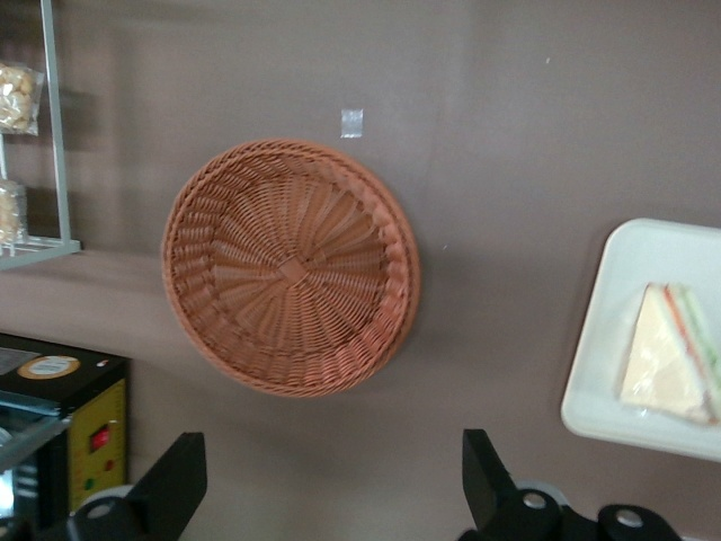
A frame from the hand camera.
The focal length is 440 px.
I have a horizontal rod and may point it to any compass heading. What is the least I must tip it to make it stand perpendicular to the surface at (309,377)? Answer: 30 degrees.
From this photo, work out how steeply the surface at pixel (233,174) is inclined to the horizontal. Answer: 63 degrees.
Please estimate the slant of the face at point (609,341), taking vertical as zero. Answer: 88 degrees.
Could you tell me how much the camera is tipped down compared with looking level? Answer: 75 degrees.
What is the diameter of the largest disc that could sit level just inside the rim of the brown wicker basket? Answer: 27.3 centimeters.
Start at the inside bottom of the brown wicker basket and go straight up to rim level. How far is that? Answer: 5.0 centimeters.
